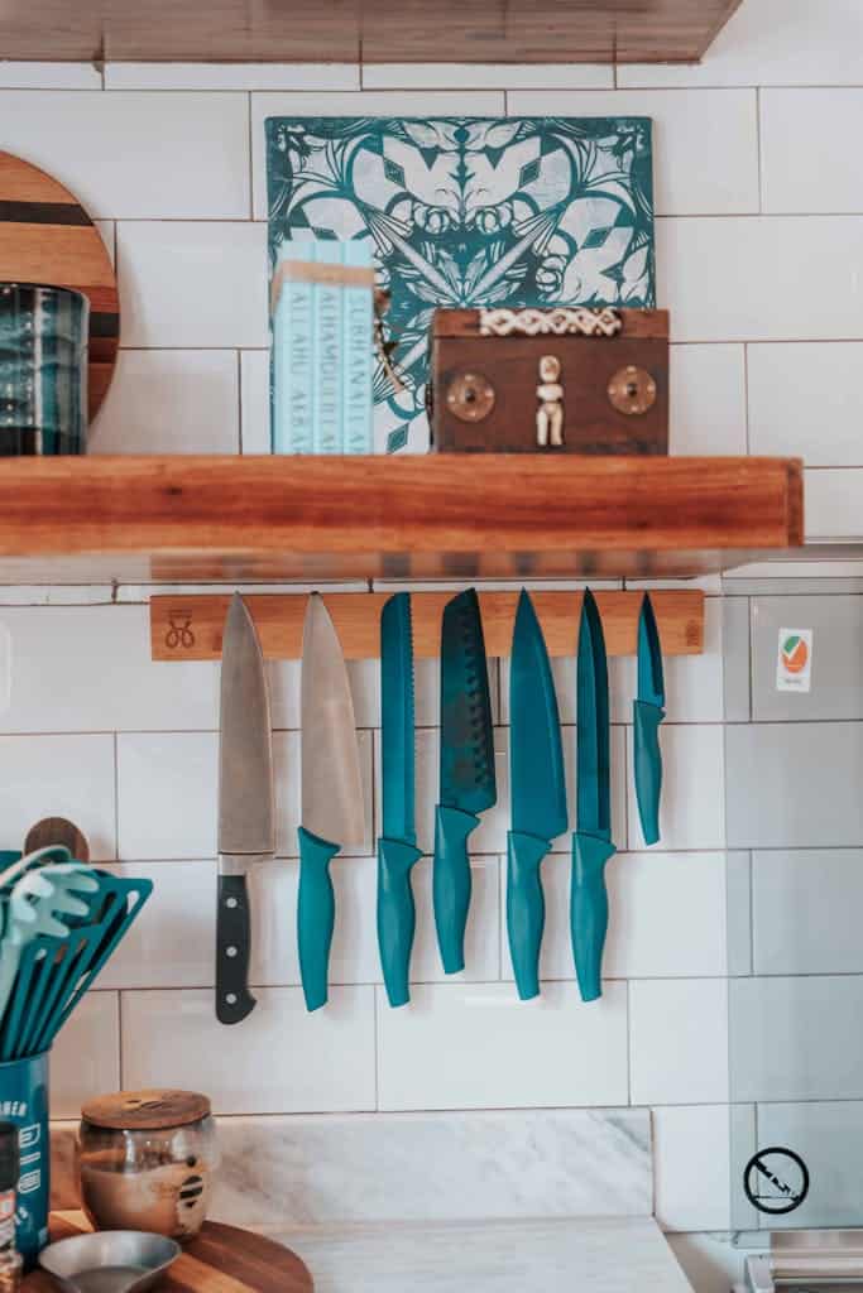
Estimate how far from the lens the glass jar with wooden lid is.
Roughly 172 cm.

Quick one: depth of the carved wooden box at (549,381)?
Roughly 162 cm.

So which is further, point (44,658) or the small figurine on box at (550,404)?
Point (44,658).

distance from camera to the book with blue cover at (292,354)?
Roughly 163 cm.

